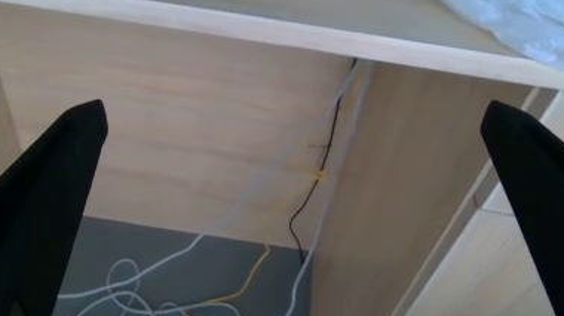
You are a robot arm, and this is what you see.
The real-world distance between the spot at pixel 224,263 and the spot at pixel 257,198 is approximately 7.8 inches.
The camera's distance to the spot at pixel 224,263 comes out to 49.1 inches.
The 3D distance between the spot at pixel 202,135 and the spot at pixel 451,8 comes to 30.5 inches.
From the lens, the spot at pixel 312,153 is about 41.8 inches away.
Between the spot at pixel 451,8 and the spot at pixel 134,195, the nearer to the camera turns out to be the spot at pixel 451,8.
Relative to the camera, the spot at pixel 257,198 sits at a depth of 46.5 inches.
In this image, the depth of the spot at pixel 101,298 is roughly 45.9 inches.
